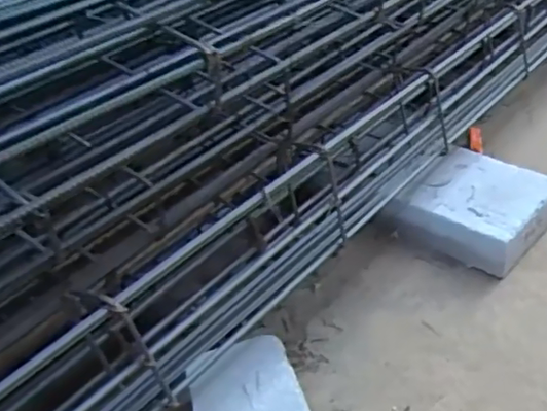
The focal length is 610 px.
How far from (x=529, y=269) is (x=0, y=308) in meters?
0.727

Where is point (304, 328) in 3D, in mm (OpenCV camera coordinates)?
(47, 180, 894)

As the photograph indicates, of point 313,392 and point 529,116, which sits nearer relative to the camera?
point 313,392

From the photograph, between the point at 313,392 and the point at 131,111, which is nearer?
the point at 131,111

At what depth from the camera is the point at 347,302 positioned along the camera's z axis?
0.927m

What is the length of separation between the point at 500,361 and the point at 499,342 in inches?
1.29

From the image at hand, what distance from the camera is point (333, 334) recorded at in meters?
0.880

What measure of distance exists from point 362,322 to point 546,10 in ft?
2.807

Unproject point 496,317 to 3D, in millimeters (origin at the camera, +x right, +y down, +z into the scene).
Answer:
(323, 163, 853)

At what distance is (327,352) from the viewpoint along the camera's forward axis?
853 mm

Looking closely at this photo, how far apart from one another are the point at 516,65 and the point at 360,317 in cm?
55.4

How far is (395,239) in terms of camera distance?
1.011 meters

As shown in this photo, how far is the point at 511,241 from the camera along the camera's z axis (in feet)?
2.880

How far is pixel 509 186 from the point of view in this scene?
0.968 m

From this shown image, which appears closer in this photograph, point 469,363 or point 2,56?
point 2,56

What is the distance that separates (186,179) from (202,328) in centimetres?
22.8

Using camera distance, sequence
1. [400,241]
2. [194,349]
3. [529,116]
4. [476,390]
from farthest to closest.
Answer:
[529,116] → [400,241] → [476,390] → [194,349]

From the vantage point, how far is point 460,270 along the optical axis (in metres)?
0.941

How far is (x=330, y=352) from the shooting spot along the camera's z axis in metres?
0.853

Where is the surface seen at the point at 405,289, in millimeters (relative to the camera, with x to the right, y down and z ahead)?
(204, 131, 924)

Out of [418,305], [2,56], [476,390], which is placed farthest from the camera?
[418,305]

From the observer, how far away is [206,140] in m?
0.796

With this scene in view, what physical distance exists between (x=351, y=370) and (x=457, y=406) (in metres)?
0.151
